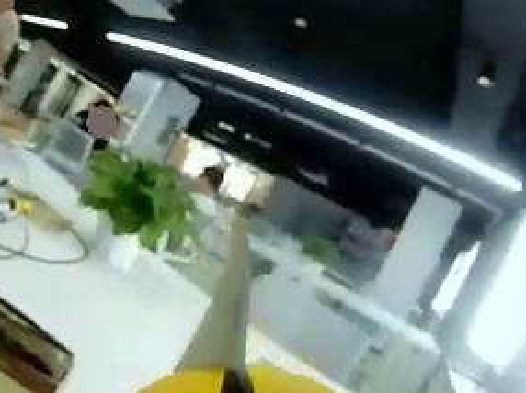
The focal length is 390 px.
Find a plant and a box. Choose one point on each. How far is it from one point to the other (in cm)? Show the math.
Plant: pixel (135, 197), depth ≈ 99.1 cm
Box: pixel (6, 379), depth ≈ 25.7 cm
Gap across the image ≈ 15.0 cm
Depth gap = 99.1 - 25.7 = 73.4 cm
Straight-line distance = √(gap across the image² + depth gap²) = √(15.0² + 73.4²) = 74.9 cm
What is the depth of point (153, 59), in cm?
537.8
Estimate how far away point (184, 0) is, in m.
3.958
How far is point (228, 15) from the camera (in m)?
3.842
